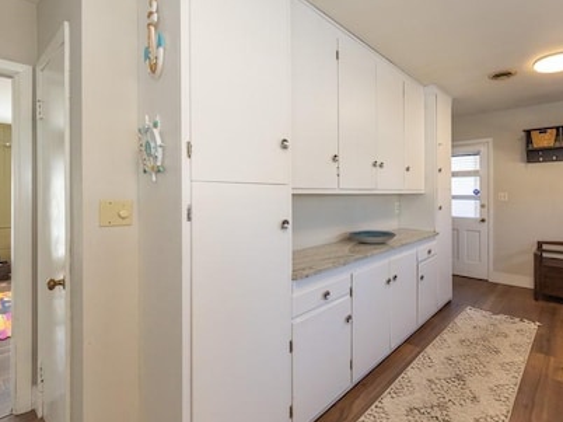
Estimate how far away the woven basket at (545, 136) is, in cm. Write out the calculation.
Edge pixels: (529, 135), (557, 135)
Physical span ≈ 33.2 cm
Span in the image = 557 − 529 = 28 px
Focal length ≈ 330 px
Depth = focal length × physical span / span in the image = 330 × 33.2 / 28 = 391.3 cm
